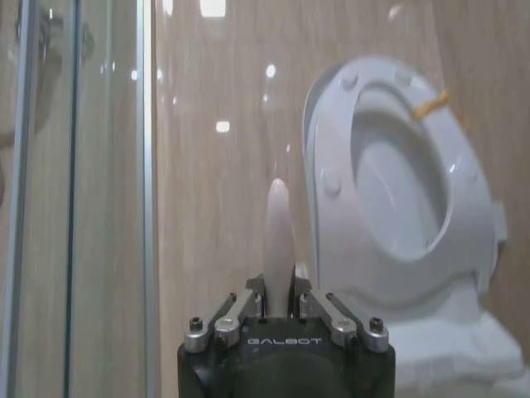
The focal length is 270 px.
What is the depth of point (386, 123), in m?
0.667
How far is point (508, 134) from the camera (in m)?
0.823
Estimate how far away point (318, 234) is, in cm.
52.1
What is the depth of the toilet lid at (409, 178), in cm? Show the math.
Actual size: about 37.3 cm
Edges: (309, 189), (481, 171)
Size in the image = sqrt((481 - 309)^2 + (189 - 171)^2) = 173 px
Distance = focal length * actual size / size in the image = 270 * 37.3 / 173 = 58.2 cm
